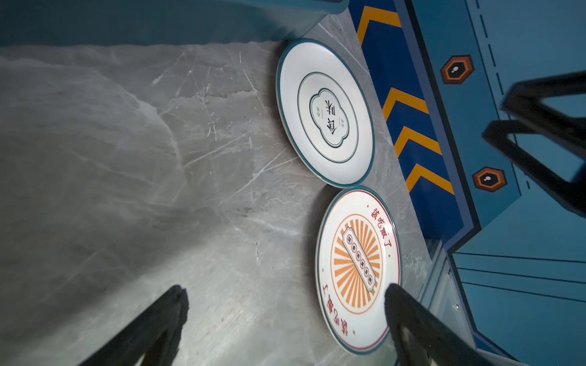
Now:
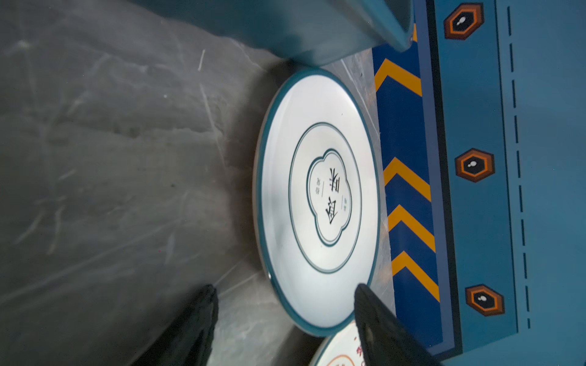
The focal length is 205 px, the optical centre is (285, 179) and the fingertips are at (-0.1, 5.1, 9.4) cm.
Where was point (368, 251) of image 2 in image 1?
[366, 151]
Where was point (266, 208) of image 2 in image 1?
[289, 125]
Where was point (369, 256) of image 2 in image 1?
[368, 154]
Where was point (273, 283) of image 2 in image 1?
[302, 157]
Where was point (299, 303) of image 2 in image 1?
[319, 169]
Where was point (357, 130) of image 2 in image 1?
[341, 72]
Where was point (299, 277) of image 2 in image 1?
[317, 160]
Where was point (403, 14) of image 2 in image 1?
out of view
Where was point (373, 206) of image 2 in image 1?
[367, 122]
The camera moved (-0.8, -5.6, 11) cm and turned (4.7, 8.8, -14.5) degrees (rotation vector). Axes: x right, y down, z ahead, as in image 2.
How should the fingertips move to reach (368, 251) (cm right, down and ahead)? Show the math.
Same point in image 1: (366, 151)
Lens distortion: small, but non-square pixels can throw off triangulation
Estimated depth ~ 20.9 cm
Right of the camera ~ 8.4 cm
Down from the camera ~ 6.8 cm
From the fingertips = (right, down, depth) - fingertips = (8.4, 6.8, 20.9) - (-0.1, 5.1, 9.4) = (8.5, 1.7, 11.5) cm
Between the fingers? no
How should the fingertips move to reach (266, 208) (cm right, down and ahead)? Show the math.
Same point in image 1: (289, 125)
Lens distortion: small, but non-square pixels can throw off triangulation
Estimated depth ~ 10.5 cm
Right of the camera = (x - centre x) * depth / focal length = (266 - 285) * 10.5 / 205 = -1.0 cm
Down from the camera = (y - centre y) * depth / focal length = (208 - 179) * 10.5 / 205 = 1.5 cm
From the fingertips = (right, down, depth) - fingertips = (-1.0, 1.5, 10.5) - (-0.1, 5.1, 9.4) = (-0.9, -3.6, 1.1) cm
Between the fingers? no
